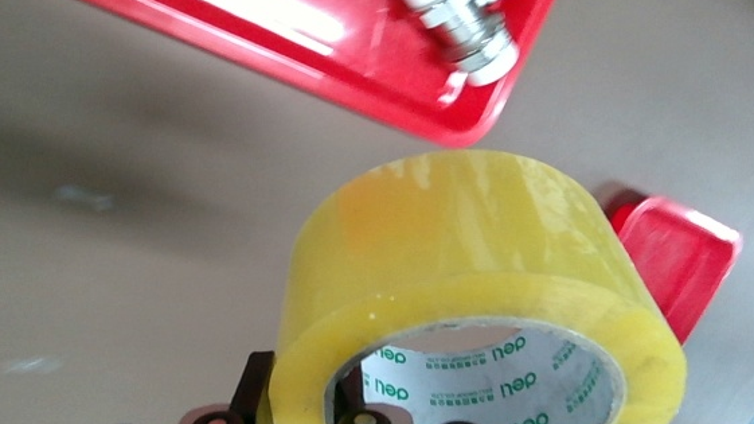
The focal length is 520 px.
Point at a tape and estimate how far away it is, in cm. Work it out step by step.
Position in the image: (465, 245)
Edges: (283, 306), (666, 323)
Apparent size = √((666 − 283)² + (323 − 306)²) = 383 px
True size ≈ 8.9 cm
Depth = focal length × true size ÷ apparent size = 520 × 8.9 ÷ 383 = 12.1 cm
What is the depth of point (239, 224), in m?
0.385
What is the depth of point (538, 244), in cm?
11.2
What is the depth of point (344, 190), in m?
0.146
